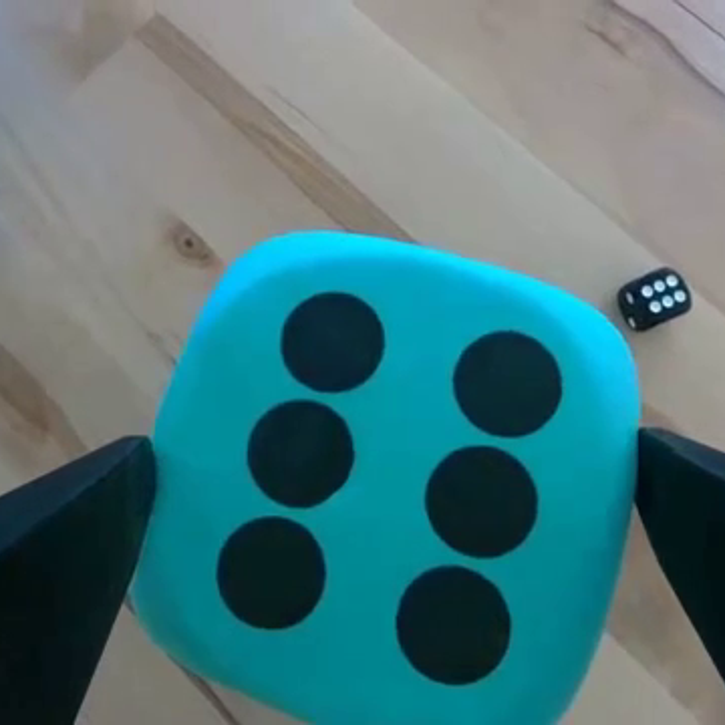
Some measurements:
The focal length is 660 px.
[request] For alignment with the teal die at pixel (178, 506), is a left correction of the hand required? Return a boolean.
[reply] true
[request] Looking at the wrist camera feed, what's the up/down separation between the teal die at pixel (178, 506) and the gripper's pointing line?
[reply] Around 5 mm down, I think.
